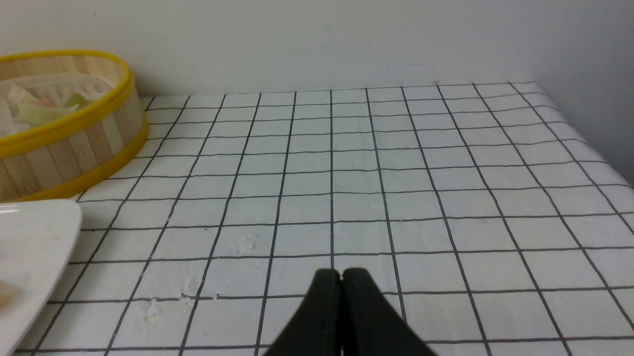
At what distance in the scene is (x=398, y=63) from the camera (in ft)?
1.78

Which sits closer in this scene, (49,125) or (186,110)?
(49,125)

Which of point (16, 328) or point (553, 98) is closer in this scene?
point (16, 328)

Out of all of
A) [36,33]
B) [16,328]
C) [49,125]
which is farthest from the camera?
[36,33]

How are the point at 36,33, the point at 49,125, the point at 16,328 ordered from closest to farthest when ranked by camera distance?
1. the point at 16,328
2. the point at 49,125
3. the point at 36,33

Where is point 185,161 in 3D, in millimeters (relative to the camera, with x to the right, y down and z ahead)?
(-127, -20, 436)

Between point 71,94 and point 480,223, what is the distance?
426 millimetres

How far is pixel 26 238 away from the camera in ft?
1.14

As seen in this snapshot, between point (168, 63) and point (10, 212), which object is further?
point (168, 63)

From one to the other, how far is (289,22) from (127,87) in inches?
7.65

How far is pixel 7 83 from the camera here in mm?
494

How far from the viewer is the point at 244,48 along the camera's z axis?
0.53m

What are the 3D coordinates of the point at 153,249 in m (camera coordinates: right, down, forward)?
(-0.123, 0.051, 0.339)

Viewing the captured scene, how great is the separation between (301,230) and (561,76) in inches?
16.24

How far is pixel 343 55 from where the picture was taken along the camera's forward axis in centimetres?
53.6

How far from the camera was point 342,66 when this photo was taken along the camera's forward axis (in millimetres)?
544

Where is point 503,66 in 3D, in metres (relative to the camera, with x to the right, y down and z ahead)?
(0.227, -0.142, 0.549)

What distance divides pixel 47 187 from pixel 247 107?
226 millimetres

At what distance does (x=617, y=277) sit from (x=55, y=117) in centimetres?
46.7

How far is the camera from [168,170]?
0.42m

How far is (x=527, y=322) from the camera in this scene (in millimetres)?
275

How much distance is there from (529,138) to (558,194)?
0.09m

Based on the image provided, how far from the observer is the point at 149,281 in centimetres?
31.3
